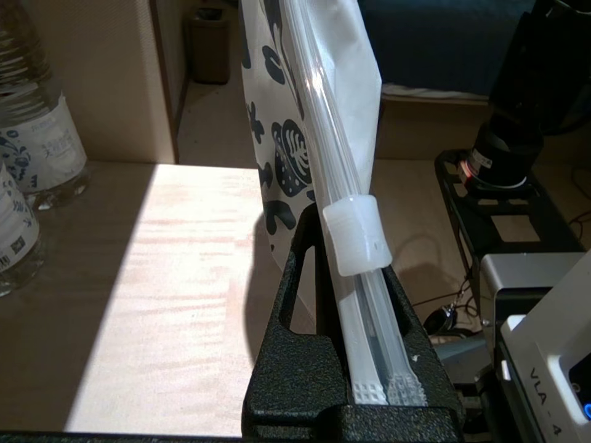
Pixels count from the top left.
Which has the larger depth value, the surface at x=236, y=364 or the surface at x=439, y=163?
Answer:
the surface at x=439, y=163
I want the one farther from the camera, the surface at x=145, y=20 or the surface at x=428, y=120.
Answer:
the surface at x=428, y=120
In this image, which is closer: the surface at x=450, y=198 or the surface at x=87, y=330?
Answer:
the surface at x=87, y=330
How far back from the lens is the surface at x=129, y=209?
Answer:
32.2cm
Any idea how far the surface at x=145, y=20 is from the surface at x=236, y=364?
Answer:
24.0cm
